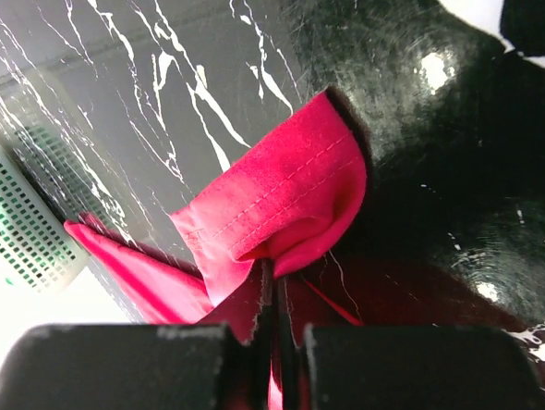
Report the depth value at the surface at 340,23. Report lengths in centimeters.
8.0 centimeters.
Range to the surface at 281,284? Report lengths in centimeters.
10.8 centimeters.
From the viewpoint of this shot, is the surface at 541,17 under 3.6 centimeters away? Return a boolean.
False
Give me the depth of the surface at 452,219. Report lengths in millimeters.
89 millimeters.
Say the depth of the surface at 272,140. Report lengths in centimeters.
10.5 centimeters.
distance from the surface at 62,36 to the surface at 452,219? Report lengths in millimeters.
198 millimeters.
